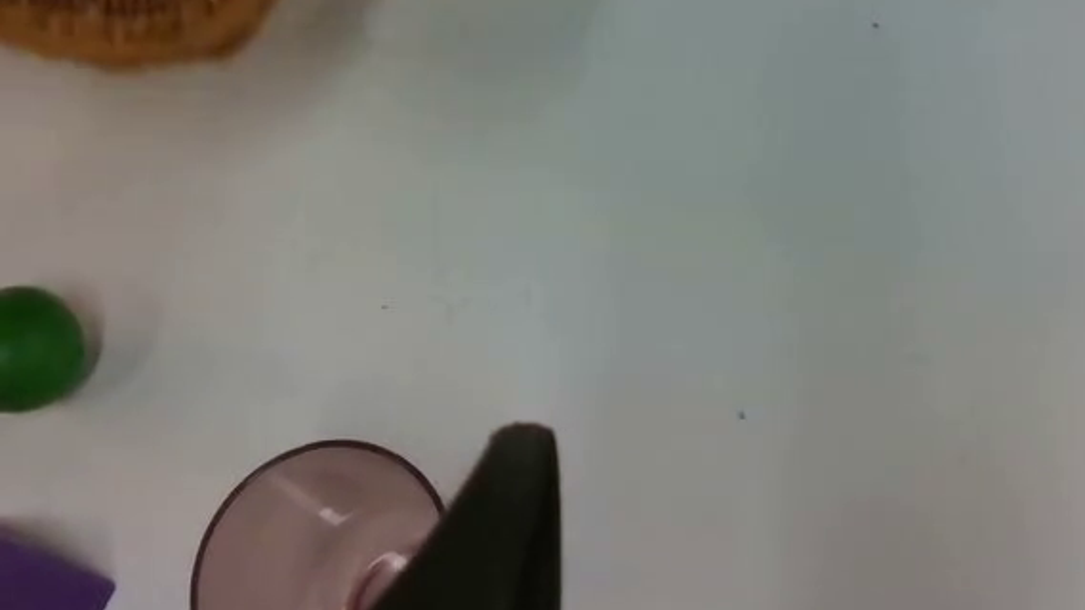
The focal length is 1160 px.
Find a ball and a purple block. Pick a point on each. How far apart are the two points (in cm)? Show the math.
Ball: at (39, 349), depth ≈ 40.6 cm
Purple block: at (48, 589), depth ≈ 38.7 cm
Offset across the image ≈ 7.8 cm
Depth offset = 40.6 - 38.7 = 1.9 cm
Total distance = √(offset across the image² + depth offset²) = √(7.8² + 1.9²) = 8.0 cm
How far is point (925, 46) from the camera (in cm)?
46.2
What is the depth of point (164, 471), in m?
0.416
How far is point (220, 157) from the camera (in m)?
0.471
